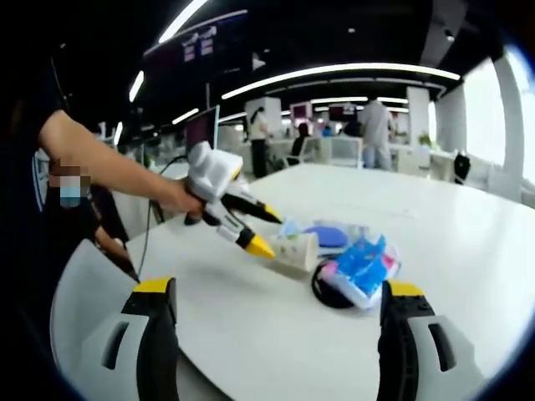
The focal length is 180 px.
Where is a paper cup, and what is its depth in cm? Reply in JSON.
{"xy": [296, 251], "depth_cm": 29.0}
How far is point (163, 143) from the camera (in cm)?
441.6
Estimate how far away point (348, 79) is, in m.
3.872
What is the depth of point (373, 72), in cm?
326.1
